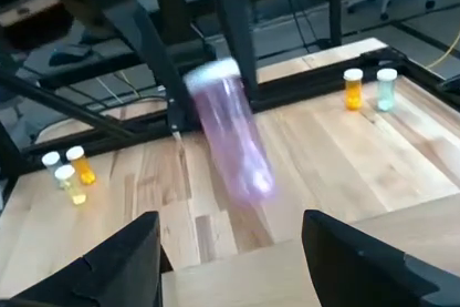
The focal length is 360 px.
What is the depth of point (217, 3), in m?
0.160
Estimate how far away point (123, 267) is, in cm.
6.8
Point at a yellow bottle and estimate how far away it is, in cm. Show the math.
Pixel: (354, 73)
Edges: (353, 69), (353, 110)
Size in the image = 110 − 69 = 41 px
True size ≈ 6.5 cm
Distance from the camera = focal length × true size / size in the image = 360 × 6.5 / 41 = 57.1 cm
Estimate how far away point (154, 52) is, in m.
0.161
